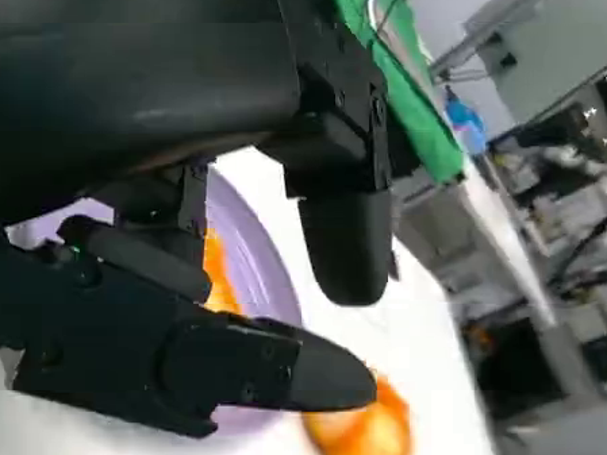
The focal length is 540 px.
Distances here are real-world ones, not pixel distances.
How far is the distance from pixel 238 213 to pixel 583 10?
4.496ft

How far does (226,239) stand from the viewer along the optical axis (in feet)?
1.251

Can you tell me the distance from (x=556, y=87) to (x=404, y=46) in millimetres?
455

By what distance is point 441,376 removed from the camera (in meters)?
0.651

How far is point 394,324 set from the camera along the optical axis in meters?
0.607

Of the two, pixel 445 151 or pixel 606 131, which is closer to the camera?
pixel 445 151

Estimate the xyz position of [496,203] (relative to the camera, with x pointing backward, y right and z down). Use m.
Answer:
(-1.559, 0.565, -0.071)

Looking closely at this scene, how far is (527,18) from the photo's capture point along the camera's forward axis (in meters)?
1.521

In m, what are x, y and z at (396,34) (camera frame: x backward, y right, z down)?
(-1.146, 0.197, -0.408)

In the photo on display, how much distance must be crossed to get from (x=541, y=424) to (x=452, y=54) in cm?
244.4

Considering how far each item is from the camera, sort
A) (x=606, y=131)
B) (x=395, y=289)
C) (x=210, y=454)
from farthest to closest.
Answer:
(x=606, y=131)
(x=395, y=289)
(x=210, y=454)

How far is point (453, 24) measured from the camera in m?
2.280

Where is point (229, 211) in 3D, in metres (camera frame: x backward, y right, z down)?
(-0.388, -0.054, -0.011)

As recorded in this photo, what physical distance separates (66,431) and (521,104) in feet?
4.671

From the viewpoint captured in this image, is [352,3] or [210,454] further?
[352,3]

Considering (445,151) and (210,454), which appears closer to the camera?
(210,454)

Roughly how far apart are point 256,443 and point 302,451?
4.5cm

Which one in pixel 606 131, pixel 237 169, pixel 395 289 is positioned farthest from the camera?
pixel 606 131

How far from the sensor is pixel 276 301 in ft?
1.258

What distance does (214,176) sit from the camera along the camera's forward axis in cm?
37.8

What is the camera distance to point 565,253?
8.243 feet

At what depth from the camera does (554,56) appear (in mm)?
1391

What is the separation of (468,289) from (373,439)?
2770mm
